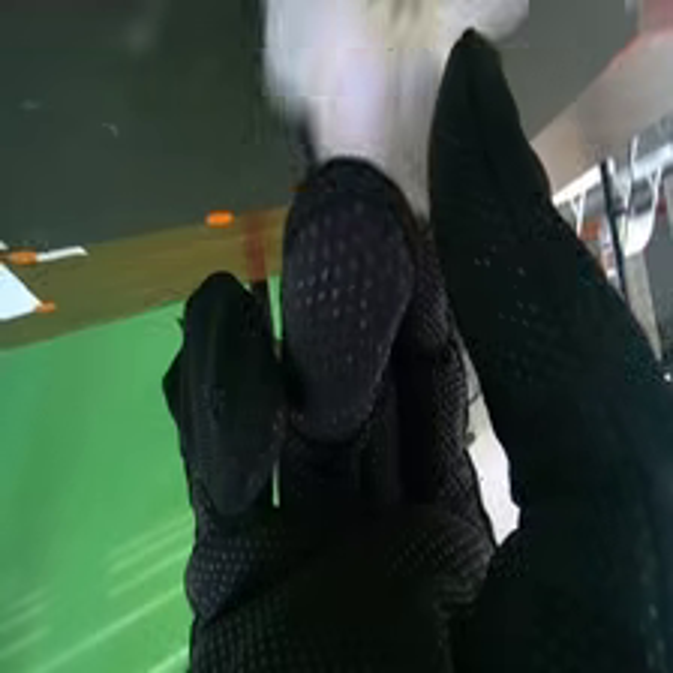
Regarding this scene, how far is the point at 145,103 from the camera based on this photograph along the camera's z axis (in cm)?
15.0

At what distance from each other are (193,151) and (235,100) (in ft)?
0.11

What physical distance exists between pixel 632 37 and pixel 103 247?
0.39 m

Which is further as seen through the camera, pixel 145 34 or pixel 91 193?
pixel 91 193

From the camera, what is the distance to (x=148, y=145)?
16.9 centimetres

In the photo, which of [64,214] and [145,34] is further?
[64,214]

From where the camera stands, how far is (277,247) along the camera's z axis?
33.4 cm

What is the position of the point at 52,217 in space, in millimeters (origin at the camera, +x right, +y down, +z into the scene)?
(-157, -36, 184)

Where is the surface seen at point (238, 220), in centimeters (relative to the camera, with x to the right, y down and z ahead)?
(-7.7, -4.9, 25.9)

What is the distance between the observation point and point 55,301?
0.25 metres

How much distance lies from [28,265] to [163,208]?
0.279ft

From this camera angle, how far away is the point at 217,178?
20.9cm

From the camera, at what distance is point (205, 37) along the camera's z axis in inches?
5.39

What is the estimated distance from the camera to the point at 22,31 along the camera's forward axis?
0.11 m

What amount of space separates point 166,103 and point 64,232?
9.6cm

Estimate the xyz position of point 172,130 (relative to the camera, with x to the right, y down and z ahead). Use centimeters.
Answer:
(-8.3, -5.7, 16.7)

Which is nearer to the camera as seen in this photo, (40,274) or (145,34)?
(145,34)

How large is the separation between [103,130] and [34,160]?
0.03 meters

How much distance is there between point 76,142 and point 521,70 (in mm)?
267

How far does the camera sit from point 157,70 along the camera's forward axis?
140 mm

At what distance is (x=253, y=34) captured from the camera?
14.3 cm
